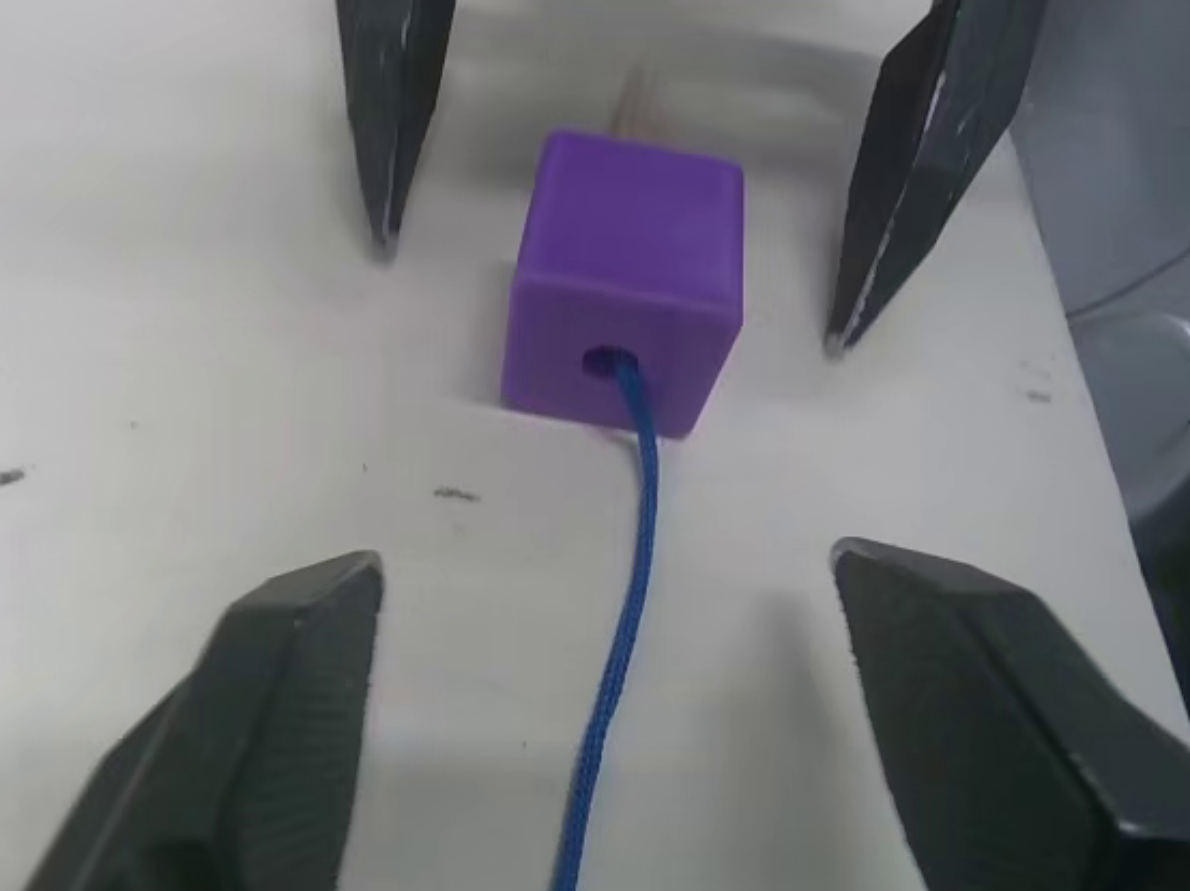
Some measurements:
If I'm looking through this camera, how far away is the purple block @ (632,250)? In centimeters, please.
10.1 centimeters.
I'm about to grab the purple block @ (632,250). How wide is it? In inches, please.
1.1 inches.
